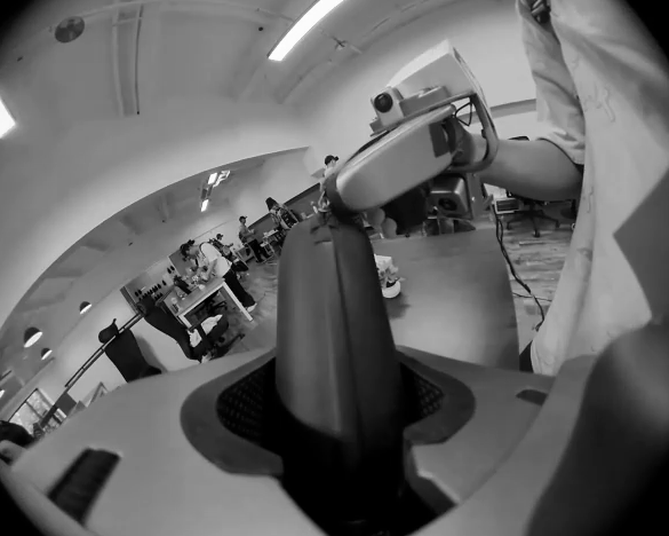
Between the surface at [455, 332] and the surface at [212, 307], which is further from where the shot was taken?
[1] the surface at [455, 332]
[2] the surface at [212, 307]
[2] the surface at [212, 307]
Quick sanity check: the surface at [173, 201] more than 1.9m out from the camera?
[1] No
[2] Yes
[2] Yes
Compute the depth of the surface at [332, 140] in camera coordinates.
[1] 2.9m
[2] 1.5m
[1] 2.9m
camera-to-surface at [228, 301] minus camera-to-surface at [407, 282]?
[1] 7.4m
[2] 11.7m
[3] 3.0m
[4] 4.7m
[3] 3.0m
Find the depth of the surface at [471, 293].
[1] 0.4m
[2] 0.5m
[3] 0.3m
[1] 0.4m
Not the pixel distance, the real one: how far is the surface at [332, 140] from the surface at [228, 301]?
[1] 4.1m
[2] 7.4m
[1] 4.1m
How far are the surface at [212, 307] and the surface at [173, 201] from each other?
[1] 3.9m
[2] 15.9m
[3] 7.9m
[1] 3.9m
